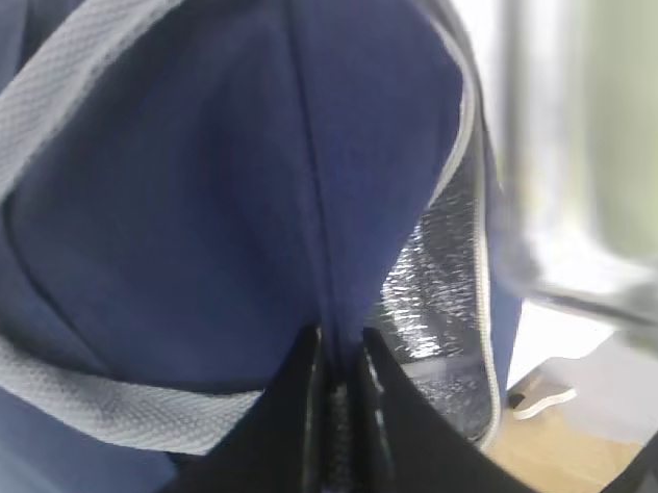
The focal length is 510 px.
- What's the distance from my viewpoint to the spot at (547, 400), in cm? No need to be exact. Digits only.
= 148
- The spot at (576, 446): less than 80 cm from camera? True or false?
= false
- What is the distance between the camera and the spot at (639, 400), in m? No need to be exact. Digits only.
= 1.17
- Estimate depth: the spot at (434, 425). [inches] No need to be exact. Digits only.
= 3
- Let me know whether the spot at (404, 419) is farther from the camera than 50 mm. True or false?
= true
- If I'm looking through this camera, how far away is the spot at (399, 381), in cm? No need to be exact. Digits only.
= 9
